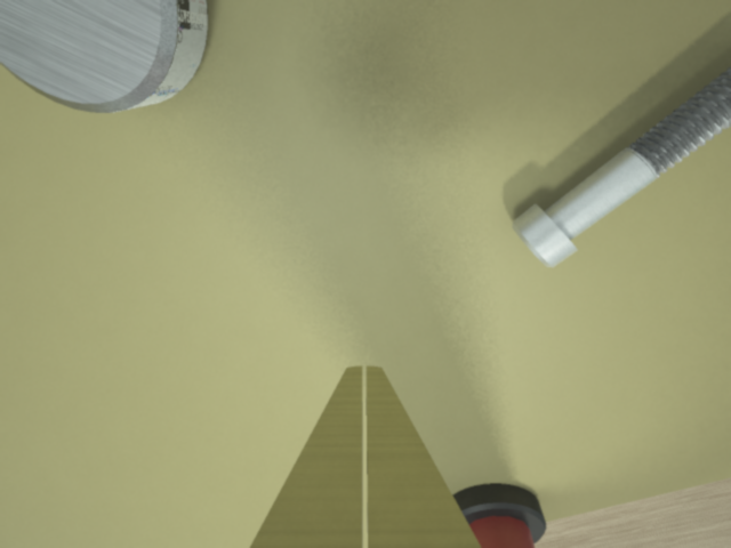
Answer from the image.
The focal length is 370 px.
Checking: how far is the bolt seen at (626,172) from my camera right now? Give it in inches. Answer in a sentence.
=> Along the camera's viewing axis, the bolt seen at (626,172) is 6.4 in out.
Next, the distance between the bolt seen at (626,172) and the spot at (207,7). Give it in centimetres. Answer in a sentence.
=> The Euclidean distance from the bolt seen at (626,172) to the spot at (207,7) measures 19.5 cm.
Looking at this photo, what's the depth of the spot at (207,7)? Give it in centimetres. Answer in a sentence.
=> From where the picture was taken, the spot at (207,7) is about 15.5 cm away.
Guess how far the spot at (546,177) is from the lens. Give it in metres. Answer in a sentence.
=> The z-distance from the camera to the spot at (546,177) is 0.189 m.
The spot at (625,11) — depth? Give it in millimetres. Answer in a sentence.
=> From where the picture was taken, the spot at (625,11) is about 153 mm away.
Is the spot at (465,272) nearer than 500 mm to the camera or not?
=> Yes.
